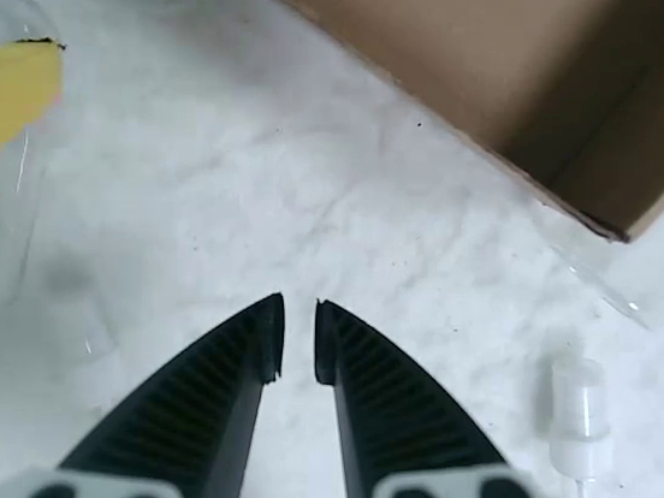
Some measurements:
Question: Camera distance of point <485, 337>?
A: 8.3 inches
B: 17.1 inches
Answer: A

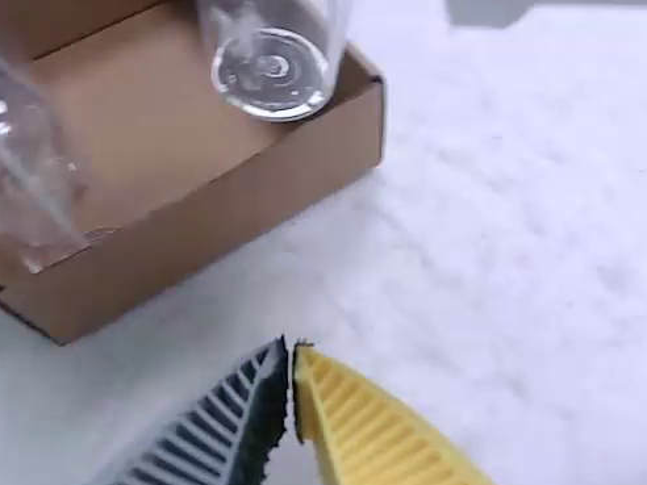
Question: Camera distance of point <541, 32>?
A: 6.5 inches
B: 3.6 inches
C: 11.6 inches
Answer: C

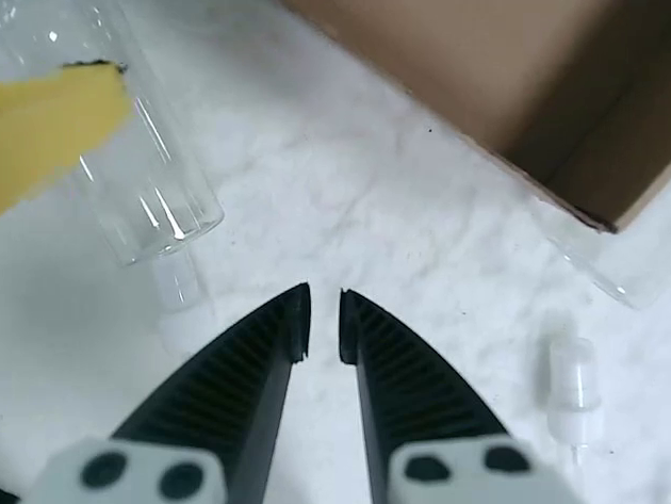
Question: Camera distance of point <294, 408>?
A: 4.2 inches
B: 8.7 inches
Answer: B

